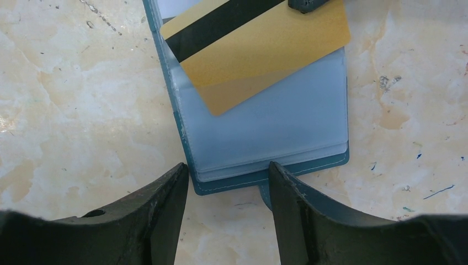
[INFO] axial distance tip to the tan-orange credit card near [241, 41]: 0.032 m
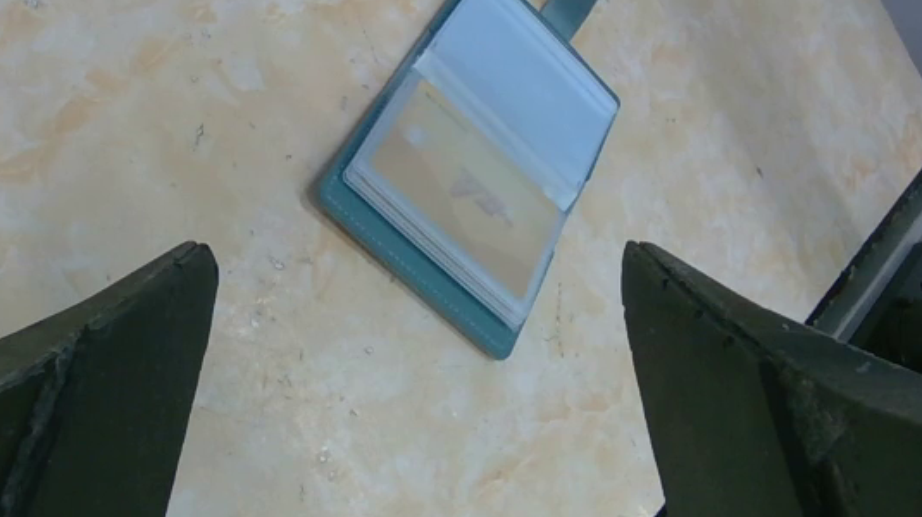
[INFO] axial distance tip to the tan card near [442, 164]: 0.112 m
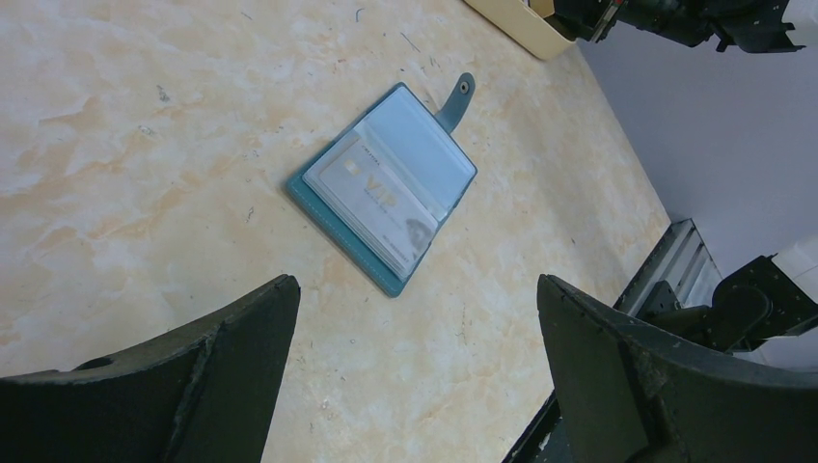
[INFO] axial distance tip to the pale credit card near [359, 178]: 0.128 m
